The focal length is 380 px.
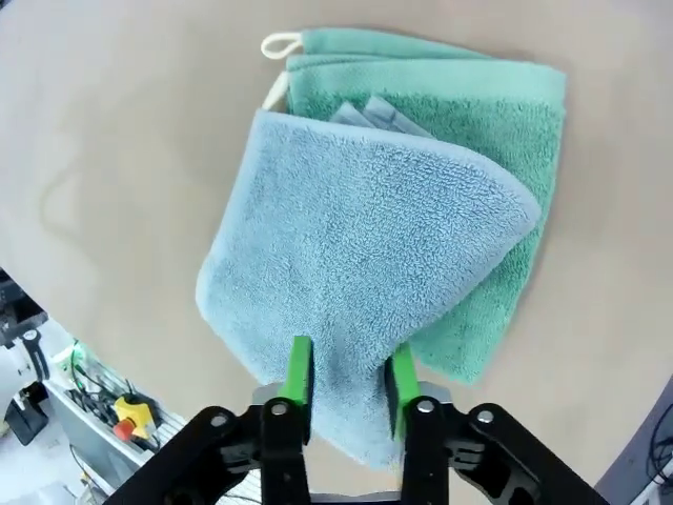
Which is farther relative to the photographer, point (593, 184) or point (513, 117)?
point (593, 184)

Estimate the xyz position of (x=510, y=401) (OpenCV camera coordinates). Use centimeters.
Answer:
(12.8, 10.6, 25.2)

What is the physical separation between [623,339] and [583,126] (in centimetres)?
14.5

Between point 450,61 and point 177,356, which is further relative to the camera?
point 177,356

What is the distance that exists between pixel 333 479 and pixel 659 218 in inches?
14.41

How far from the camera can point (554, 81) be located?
0.157 metres

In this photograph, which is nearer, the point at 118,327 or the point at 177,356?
the point at 177,356

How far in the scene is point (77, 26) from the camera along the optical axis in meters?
0.330

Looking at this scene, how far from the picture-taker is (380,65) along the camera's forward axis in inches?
7.94

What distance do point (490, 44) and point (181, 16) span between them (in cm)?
25.6

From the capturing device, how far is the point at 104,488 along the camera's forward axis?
0.994 metres

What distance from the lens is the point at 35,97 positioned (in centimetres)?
40.4

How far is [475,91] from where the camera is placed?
0.177 metres

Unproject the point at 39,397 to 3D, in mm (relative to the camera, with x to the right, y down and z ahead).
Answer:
(-2187, 1005, 2048)

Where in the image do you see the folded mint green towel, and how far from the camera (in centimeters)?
(493, 137), 17.8 centimeters

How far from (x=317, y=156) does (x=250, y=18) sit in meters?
0.151

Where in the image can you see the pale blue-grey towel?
(359, 263)

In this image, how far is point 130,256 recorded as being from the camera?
0.374 meters

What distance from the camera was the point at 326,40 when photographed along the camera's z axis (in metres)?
0.215
